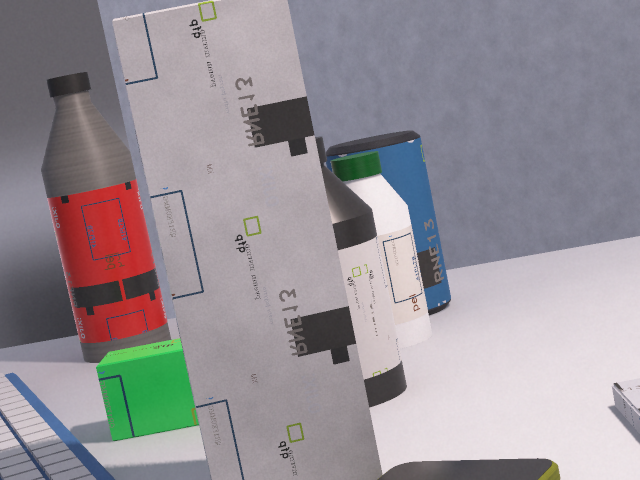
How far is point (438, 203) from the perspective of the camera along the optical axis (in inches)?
192.47

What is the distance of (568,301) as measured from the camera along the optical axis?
834 mm

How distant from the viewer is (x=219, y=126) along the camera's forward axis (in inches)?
20.20

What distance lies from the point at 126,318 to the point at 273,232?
441 millimetres

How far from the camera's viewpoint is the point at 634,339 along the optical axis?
703 mm

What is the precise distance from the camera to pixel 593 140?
436.1 cm

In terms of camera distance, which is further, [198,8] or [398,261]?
[398,261]

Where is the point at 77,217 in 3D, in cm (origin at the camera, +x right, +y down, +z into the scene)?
(-17.2, -1.6, 93.1)

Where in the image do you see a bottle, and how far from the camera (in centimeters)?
(100, 227), 93.2 centimeters

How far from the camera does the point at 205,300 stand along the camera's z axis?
519mm

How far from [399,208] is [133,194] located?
9.44 inches

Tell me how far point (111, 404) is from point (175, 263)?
21.4cm

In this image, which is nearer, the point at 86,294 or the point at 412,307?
the point at 412,307

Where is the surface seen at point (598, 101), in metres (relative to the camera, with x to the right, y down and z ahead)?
(0.915, -0.455, 4.314)

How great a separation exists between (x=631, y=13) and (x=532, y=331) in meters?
3.579

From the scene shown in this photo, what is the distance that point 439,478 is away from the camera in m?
0.514

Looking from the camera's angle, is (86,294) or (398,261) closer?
(398,261)

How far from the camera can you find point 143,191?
20.061 ft
